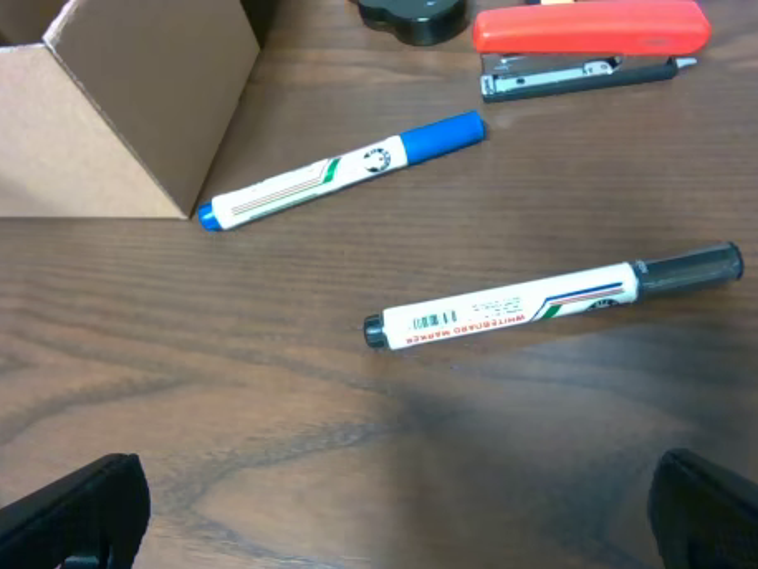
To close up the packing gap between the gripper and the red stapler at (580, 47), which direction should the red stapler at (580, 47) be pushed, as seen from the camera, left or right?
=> Left
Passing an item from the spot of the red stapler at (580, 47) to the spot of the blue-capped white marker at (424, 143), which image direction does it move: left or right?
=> Left
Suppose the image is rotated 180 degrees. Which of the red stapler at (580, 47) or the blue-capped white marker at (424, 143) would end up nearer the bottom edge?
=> The red stapler
